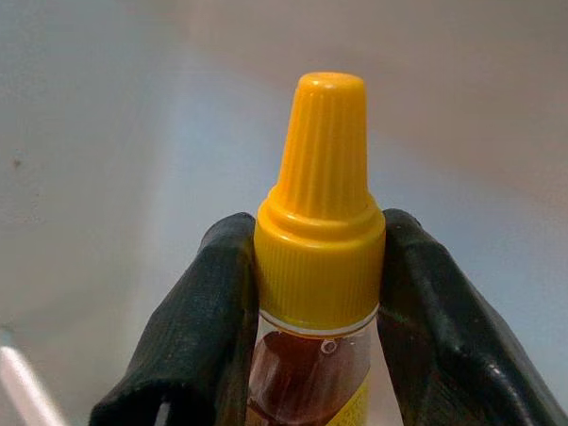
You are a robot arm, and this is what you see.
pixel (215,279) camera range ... 6.6cm
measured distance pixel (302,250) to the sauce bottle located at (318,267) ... 0.4cm
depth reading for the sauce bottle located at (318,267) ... 7.1cm
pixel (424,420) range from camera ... 6.6cm
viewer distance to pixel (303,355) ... 8.1cm
